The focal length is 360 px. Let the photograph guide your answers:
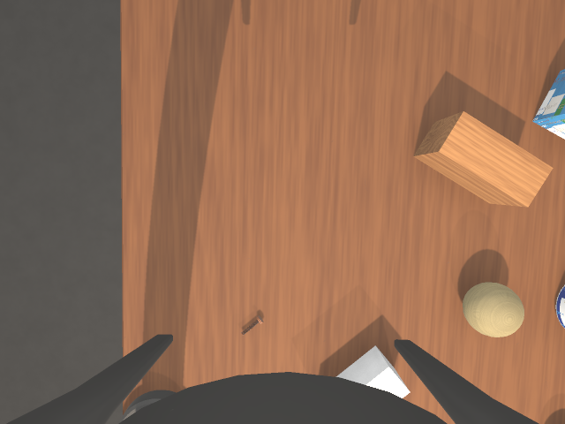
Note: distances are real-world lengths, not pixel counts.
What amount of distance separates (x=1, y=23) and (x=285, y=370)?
50.50 inches

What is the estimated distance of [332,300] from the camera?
0.405 metres

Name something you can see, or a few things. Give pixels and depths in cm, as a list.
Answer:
- block [483, 161]: 33.6 cm
- bolt [253, 324]: 39.8 cm
- ball [493, 309]: 35.7 cm

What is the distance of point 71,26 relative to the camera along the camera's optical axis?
1.056 m

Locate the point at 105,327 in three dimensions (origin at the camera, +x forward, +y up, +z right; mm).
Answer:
(1132, -366, -562)

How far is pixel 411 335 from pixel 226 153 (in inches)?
11.61

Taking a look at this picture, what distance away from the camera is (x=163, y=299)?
1.309 ft

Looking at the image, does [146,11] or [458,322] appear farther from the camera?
[458,322]

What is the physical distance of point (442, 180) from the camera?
15.64 inches

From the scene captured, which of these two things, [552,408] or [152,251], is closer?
[152,251]

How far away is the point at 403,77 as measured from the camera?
387 mm

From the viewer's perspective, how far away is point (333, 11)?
37.9cm

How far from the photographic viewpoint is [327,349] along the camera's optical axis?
409 millimetres

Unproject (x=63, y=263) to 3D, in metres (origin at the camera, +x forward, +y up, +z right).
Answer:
(1.112, -0.161, -0.684)

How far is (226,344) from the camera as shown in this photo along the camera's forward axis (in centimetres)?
40.5

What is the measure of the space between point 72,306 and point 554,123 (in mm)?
1268

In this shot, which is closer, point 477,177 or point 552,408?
point 477,177

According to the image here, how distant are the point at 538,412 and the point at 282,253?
14.15 inches
